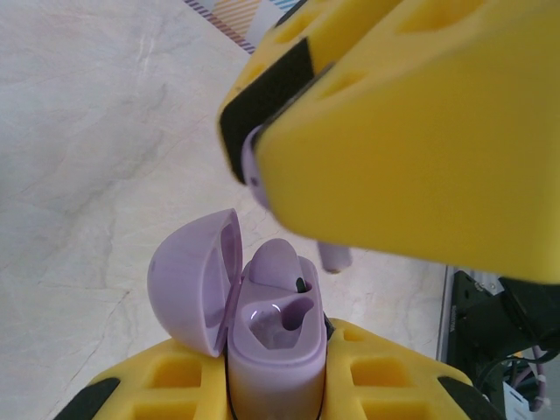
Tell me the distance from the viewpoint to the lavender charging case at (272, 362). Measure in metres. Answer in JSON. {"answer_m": 0.061}
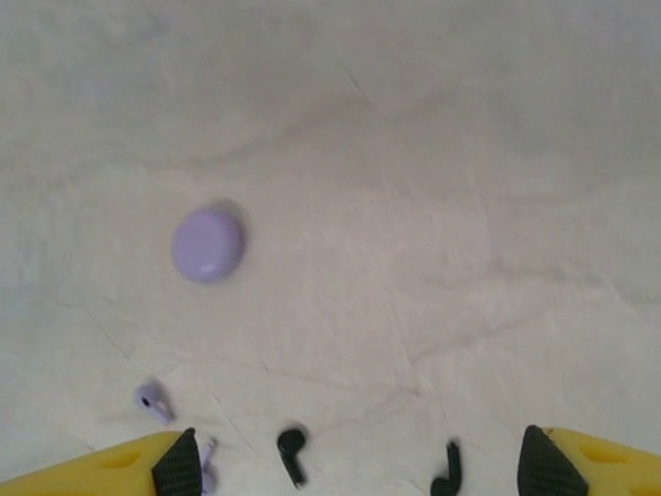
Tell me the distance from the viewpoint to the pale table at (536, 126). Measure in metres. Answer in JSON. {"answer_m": 0.302}
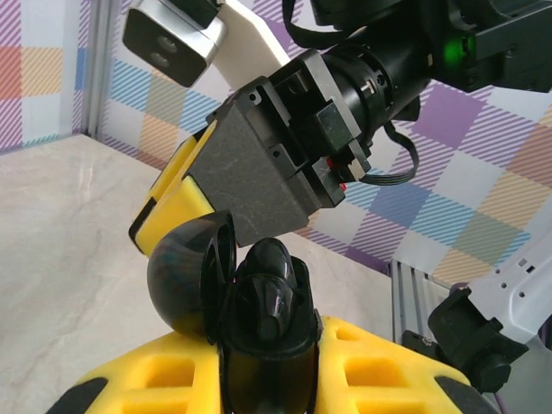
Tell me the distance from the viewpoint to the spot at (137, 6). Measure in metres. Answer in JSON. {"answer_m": 0.149}
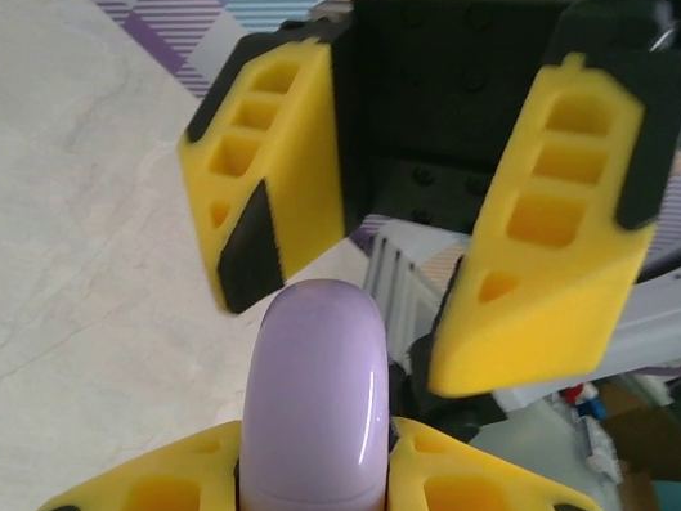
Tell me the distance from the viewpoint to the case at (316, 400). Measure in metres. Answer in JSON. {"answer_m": 0.061}
